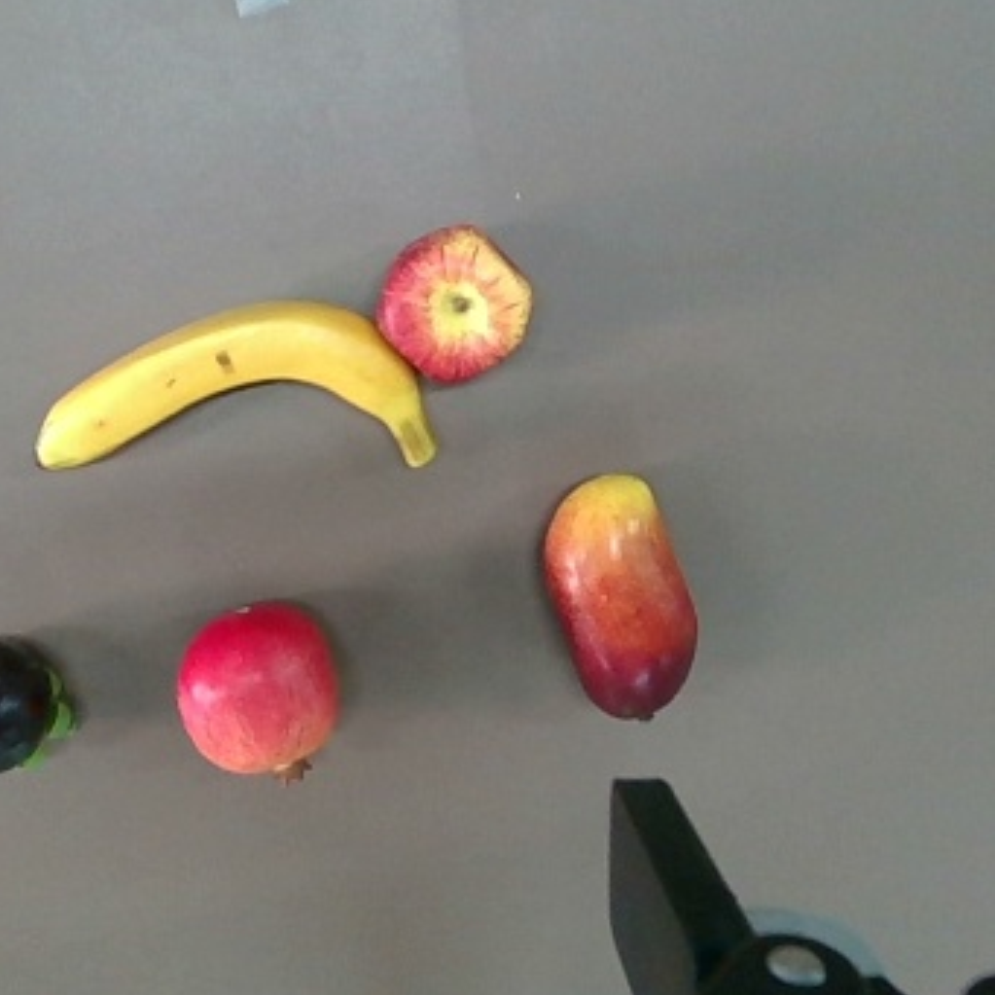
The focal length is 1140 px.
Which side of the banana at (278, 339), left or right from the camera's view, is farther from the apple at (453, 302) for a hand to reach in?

left

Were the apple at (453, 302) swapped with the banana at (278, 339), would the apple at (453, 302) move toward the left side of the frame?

yes

